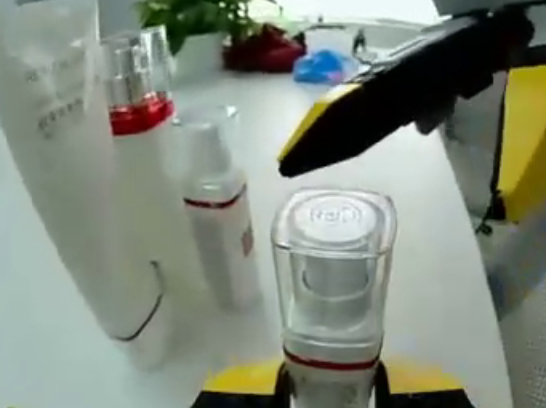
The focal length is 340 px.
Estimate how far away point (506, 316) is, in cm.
20.4
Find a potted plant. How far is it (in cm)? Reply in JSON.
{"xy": [200, 10], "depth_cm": 70.5}
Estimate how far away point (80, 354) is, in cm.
16.1
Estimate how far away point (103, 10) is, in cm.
188.3
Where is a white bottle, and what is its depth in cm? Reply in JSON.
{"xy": [215, 194], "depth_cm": 15.4}
